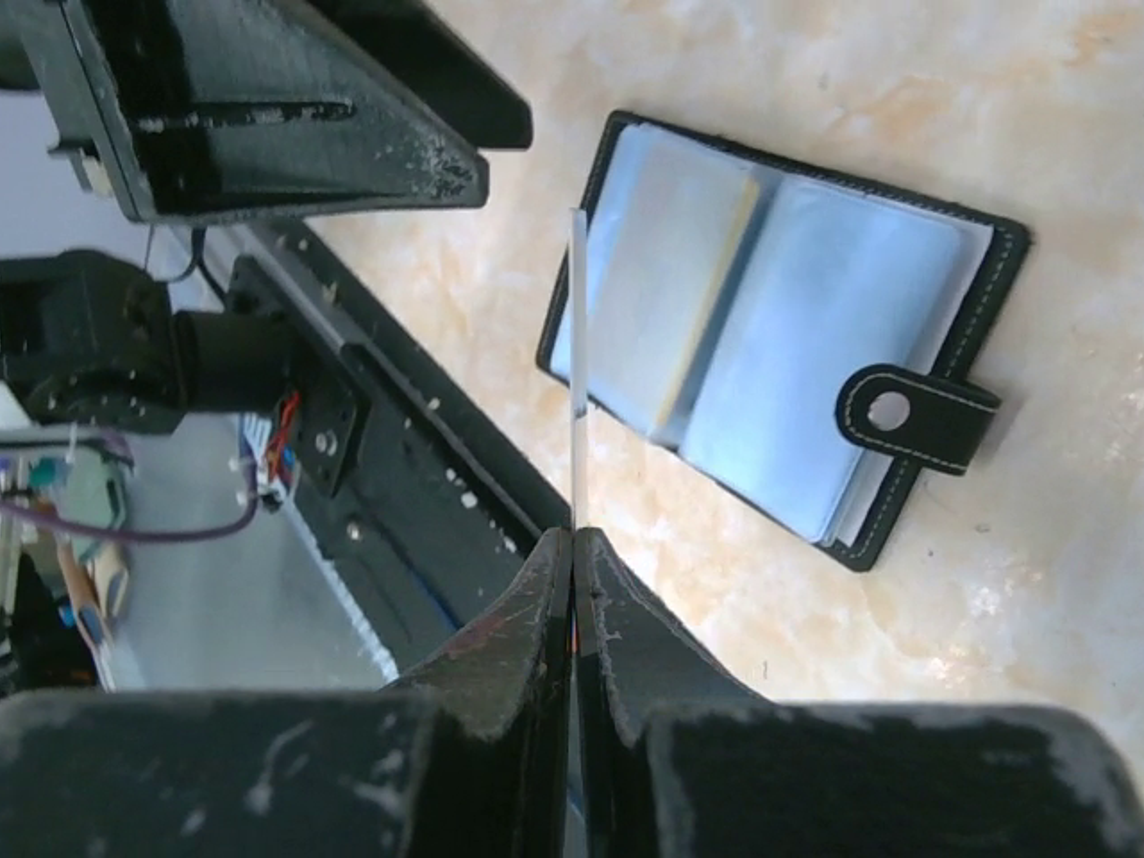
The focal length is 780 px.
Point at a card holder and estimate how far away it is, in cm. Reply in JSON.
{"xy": [803, 347], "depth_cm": 23.0}
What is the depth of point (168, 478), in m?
0.67
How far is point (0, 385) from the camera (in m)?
0.36
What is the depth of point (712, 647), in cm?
26.9
